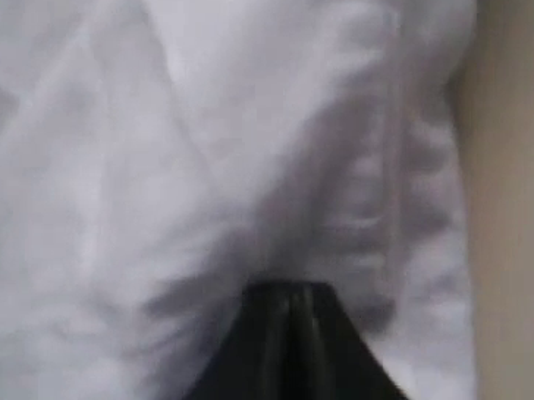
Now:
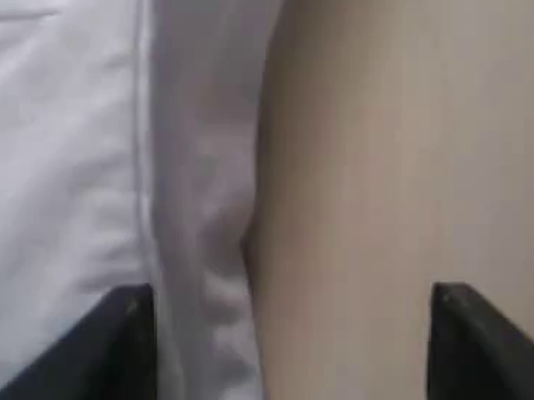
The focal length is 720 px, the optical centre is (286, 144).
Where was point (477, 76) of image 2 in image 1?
out of view
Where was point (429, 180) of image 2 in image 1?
out of view
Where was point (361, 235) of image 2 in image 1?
out of view
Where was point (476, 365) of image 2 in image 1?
on the gripper
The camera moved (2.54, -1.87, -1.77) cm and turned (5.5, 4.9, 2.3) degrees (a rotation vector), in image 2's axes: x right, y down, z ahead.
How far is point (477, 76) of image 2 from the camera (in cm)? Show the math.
Match in image 1: out of view, so can't triangulate
Depth: about 14.7 cm
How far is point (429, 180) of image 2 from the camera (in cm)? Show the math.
Match in image 1: out of view, so can't triangulate
Depth: about 14.9 cm
